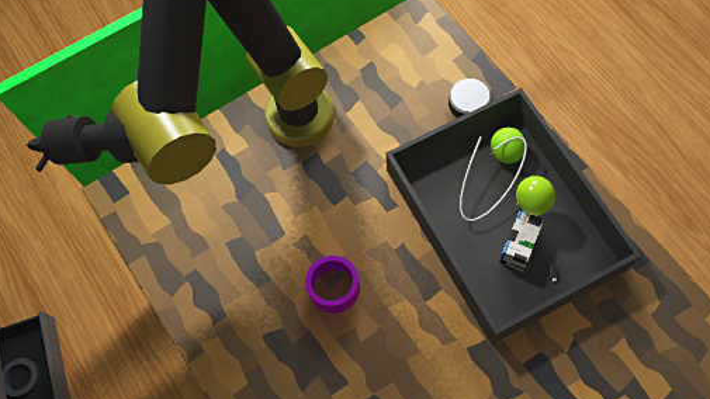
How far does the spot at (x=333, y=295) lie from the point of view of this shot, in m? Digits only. 1.31
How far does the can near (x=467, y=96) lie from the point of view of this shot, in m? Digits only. 1.43
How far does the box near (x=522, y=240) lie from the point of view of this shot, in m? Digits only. 1.27
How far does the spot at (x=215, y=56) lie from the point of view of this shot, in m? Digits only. 1.52
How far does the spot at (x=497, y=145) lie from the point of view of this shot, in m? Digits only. 1.35
